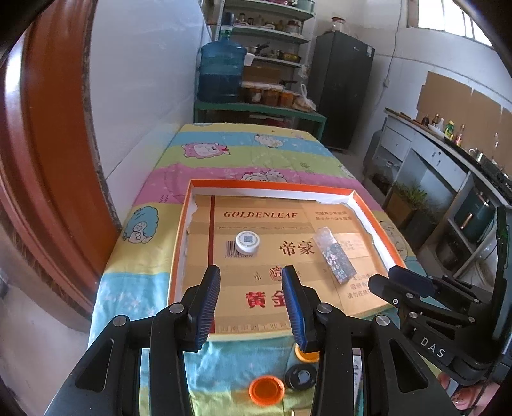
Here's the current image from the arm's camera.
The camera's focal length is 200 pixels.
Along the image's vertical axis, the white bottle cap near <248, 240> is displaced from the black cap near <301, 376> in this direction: up.
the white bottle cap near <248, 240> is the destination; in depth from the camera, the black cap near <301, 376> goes farther
